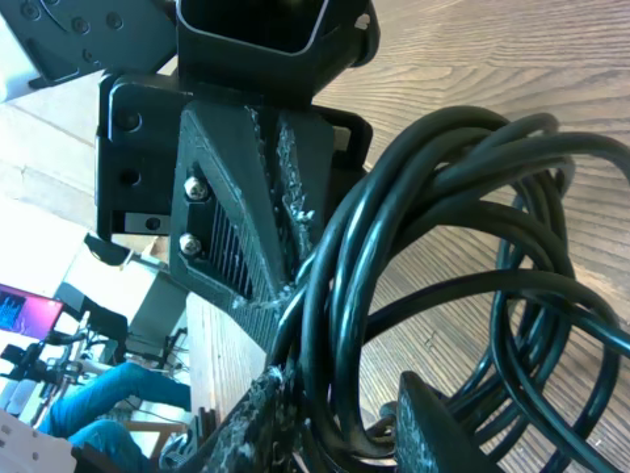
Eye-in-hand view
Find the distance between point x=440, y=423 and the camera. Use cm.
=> 6.7 cm
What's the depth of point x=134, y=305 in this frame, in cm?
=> 359.5 cm
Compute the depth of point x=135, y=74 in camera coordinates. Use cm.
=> 14.3 cm
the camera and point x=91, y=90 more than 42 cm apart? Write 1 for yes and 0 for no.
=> 1
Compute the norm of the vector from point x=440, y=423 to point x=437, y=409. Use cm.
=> 0.5 cm
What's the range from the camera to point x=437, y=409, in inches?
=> 2.8 in
